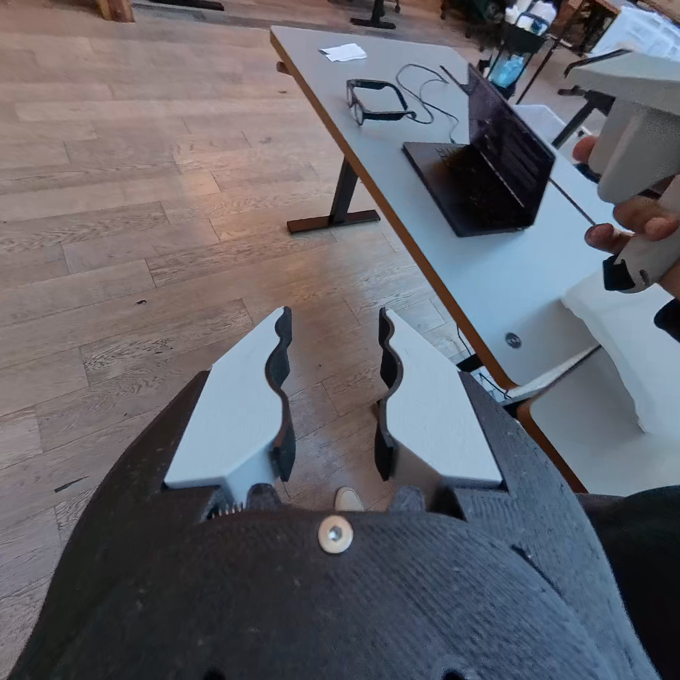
From where this photo was taken, how far away is the spot at [74, 71]? 1.69 metres
What's the depth to the spot at [278, 271]? 1.41 metres
the depth at the spot at [576, 132]? 3.01 metres
How far off is the spot at [340, 442] from whoever took this picture? 1.12 metres
how far away is the spot at [470, 463] from the camera in this shot 0.07 metres
What distance is there between the spot at [278, 271] and the spot at [354, 209]? 0.69 metres
